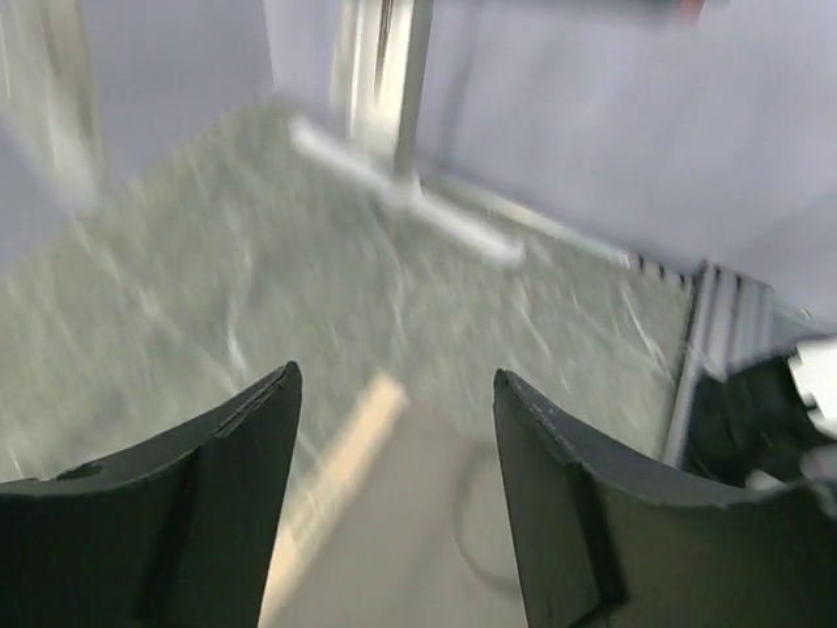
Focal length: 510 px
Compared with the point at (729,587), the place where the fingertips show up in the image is higher.
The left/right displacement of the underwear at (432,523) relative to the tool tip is 1.9 centimeters to the right.
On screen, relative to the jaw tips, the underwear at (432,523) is lower.
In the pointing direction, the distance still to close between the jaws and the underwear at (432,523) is 6.7 centimeters.
